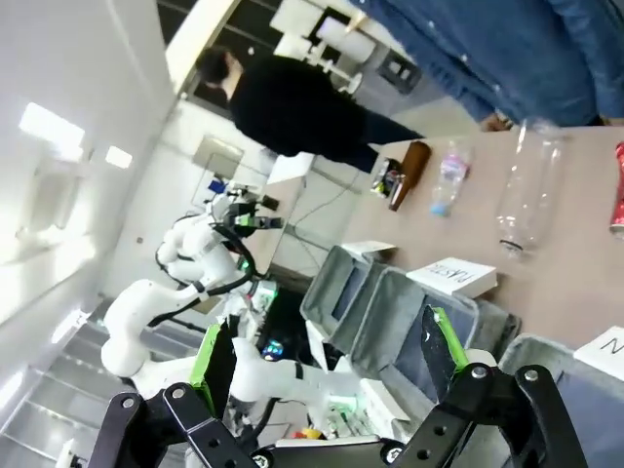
Operator: What is the range offset of the spot at (62, 384) behind the spot at (396, 326) (inches)? Roughly is fine. Format: JSON
Robot: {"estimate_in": 83}
Operator: What is the range offset of the spot at (191, 114) behind the spot at (434, 212) (inches)? Roughly is fine. Format: JSON
Robot: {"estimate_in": 176}
Operator: What is the range offset of the spot at (30, 228) behind the spot at (489, 439) (inches)? Roughly is fine. Format: JSON
Robot: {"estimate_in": 69}
Operator: What's the depth of the spot at (551, 342) in this frame (inches)? Roughly is fine. Format: JSON
Robot: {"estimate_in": 12}
Operator: I'd like to know the distance between the spot at (434, 212) and the spot at (191, 114). Measure in inches. Roughly is fine. Format: JSON
Robot: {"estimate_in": 210}
